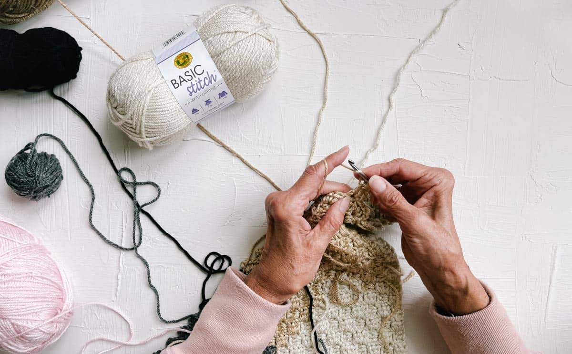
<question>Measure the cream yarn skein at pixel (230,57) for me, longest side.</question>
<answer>0.178 m</answer>
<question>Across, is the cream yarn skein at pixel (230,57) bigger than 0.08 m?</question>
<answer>yes</answer>
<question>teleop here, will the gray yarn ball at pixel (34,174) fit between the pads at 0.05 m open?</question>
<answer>no</answer>
